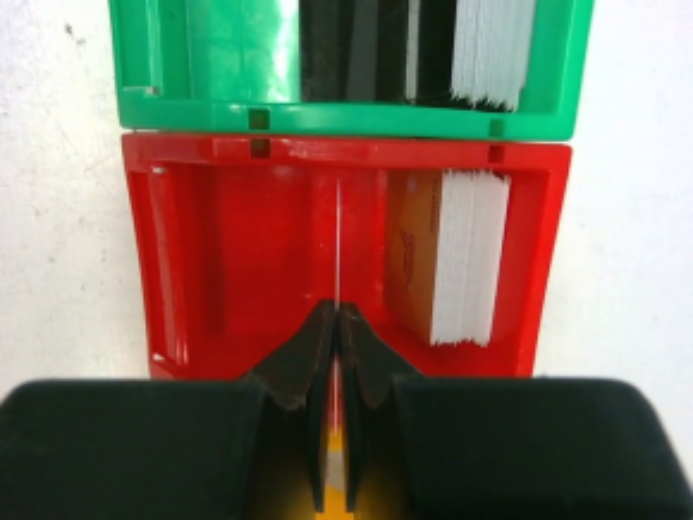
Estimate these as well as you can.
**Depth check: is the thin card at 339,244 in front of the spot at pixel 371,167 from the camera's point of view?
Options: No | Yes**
No

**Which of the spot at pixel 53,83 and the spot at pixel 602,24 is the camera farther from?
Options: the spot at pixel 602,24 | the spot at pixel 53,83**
the spot at pixel 602,24

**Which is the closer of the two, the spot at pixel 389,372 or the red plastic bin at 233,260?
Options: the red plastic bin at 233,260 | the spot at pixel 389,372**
the spot at pixel 389,372

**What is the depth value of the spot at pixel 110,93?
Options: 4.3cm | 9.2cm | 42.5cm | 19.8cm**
19.8cm

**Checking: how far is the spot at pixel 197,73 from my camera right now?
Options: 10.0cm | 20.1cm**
20.1cm

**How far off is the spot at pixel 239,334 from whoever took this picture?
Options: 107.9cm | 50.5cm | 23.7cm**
23.7cm

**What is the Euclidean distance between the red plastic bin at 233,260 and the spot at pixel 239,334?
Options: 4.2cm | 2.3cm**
4.2cm

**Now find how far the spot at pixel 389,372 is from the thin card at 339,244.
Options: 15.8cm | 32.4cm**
15.8cm

